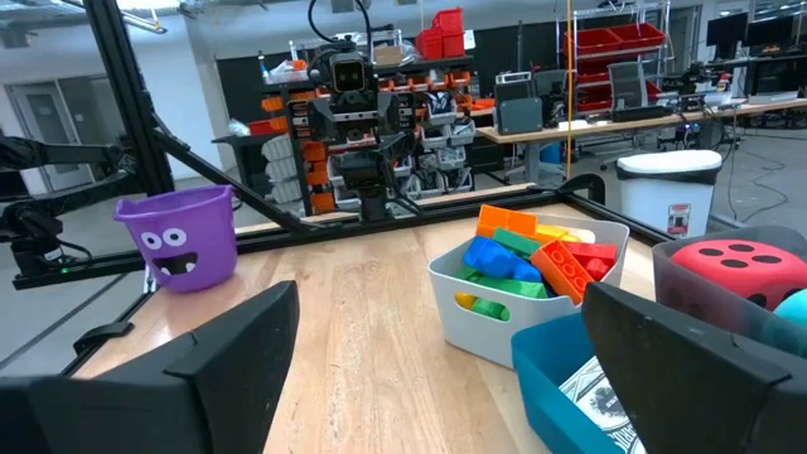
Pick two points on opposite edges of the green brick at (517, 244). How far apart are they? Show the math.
True size ~ 4.3 cm
Endpoints: (494, 234), (534, 251)
Apparent size = sqrt((534 - 494)**2 + (251 - 234)**2) = 43 px
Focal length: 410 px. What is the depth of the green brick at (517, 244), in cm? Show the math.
Depth = focal length * true size / apparent size = 410 * 4.3 / 43 = 41.0 cm
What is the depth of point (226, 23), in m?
4.42
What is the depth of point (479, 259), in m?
0.38
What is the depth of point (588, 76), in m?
4.77
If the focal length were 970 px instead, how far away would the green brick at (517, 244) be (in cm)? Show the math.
Depth = focal length * true size / apparent size = 970 * 4.3 / 43 = 97.0 cm
